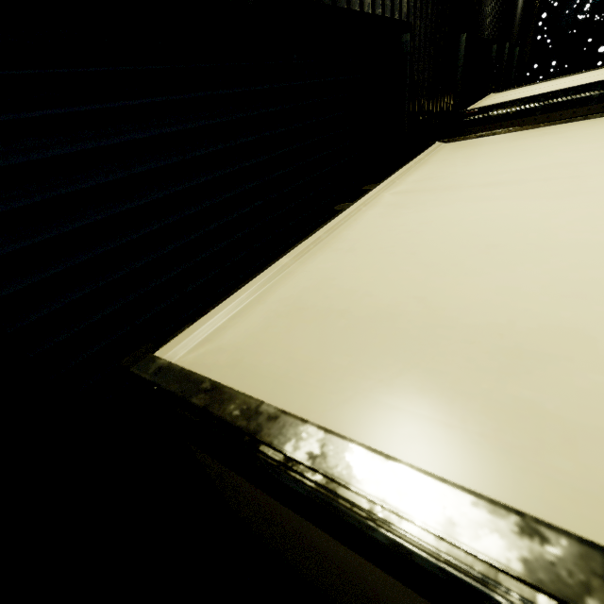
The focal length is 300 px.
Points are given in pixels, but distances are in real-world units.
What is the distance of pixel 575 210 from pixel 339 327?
2.65 feet

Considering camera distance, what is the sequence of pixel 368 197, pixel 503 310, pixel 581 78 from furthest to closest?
1. pixel 581 78
2. pixel 368 197
3. pixel 503 310

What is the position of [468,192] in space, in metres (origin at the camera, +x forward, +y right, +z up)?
(1.23, 0.68, 0.44)

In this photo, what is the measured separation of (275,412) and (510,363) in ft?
1.25

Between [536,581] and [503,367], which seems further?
[503,367]

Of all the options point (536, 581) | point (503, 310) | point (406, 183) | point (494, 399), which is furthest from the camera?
point (406, 183)

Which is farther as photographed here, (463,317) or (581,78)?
(581,78)

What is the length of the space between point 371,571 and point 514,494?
35 centimetres

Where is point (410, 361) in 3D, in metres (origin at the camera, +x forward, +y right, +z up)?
(0.53, 0.19, -0.11)

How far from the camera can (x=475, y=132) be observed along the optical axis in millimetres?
4094

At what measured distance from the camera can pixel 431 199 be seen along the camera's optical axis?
4.16ft

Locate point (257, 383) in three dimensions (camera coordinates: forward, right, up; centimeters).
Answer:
(57, -9, -16)

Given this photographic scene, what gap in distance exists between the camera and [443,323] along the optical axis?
0.60 m

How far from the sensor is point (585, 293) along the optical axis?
575 mm

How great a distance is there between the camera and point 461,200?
3.85 ft

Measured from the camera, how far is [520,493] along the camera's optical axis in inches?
13.1

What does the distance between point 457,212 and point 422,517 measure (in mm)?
1028

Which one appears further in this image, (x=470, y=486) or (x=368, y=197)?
(x=368, y=197)

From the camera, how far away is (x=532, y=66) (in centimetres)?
2736

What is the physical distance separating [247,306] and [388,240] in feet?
1.70

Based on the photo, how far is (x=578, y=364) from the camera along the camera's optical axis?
1.47 feet

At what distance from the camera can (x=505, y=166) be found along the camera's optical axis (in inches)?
56.3

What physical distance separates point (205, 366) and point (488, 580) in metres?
0.55
